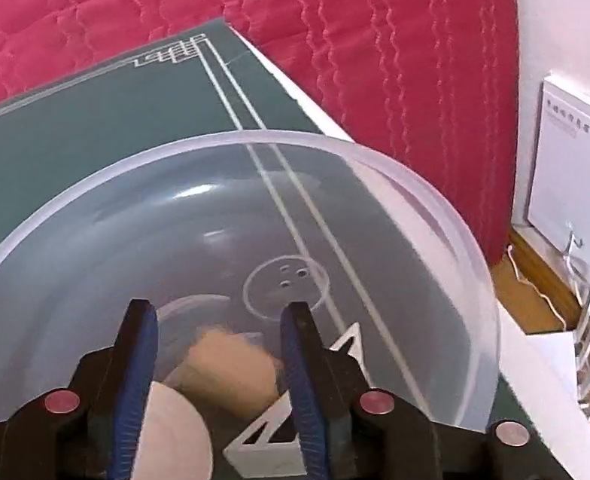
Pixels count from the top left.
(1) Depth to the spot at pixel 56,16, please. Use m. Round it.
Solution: 0.45 metres or so.
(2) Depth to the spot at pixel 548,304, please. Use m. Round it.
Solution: 0.90 metres or so.
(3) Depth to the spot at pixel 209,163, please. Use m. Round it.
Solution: 0.24 metres or so.
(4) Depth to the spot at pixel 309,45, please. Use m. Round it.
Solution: 0.58 metres or so.
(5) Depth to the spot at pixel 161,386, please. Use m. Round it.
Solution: 0.15 metres or so.
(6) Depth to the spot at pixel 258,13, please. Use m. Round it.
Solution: 0.53 metres or so.
